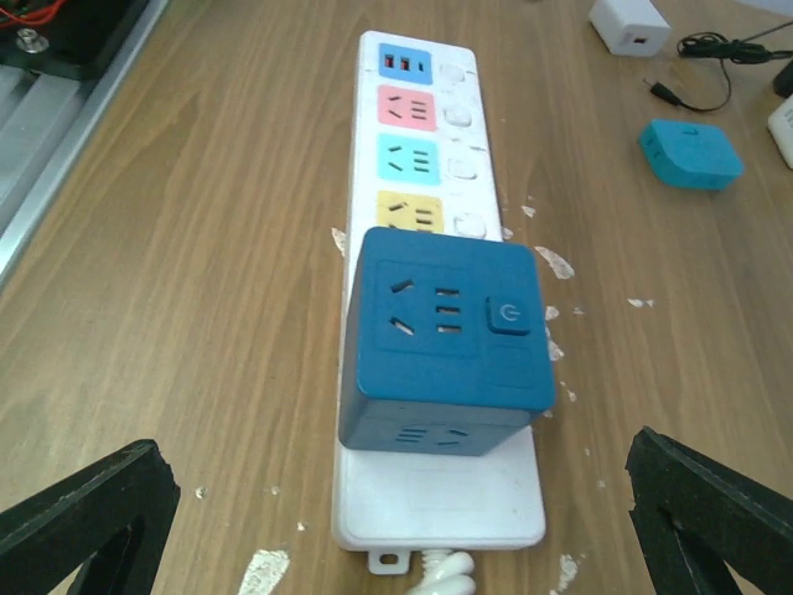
**Question:** Compare the depth of the power button located at (x=508, y=312) and the blue square located at (x=405, y=65); which is closer to the camera?
**Answer:** The power button

**Question:** Nearer to camera: the blue block located at (x=447, y=371), or the white cube?
**Answer:** The blue block

